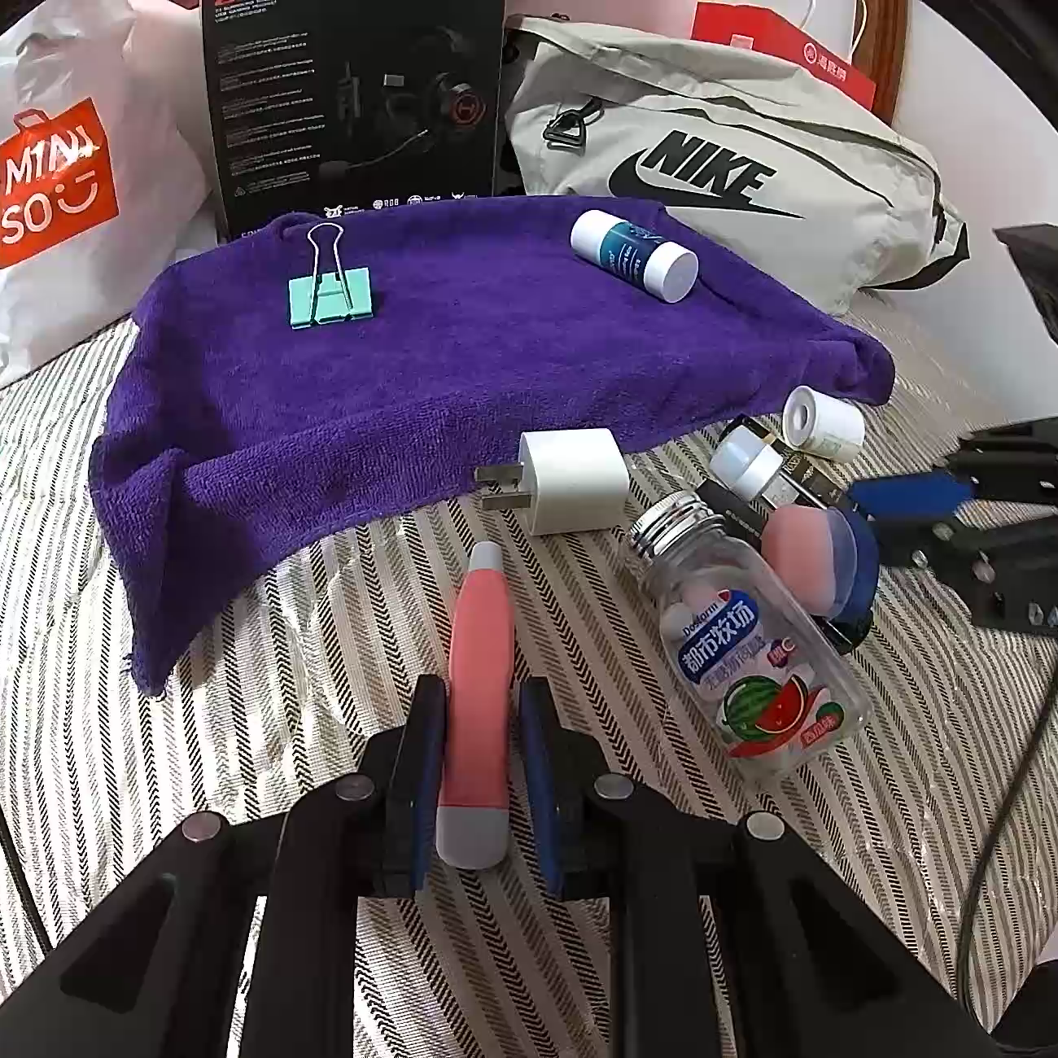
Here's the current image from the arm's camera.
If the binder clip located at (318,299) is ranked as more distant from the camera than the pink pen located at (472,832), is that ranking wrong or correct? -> correct
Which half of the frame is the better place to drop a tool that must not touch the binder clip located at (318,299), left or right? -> right
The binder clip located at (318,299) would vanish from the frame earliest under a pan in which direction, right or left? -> right
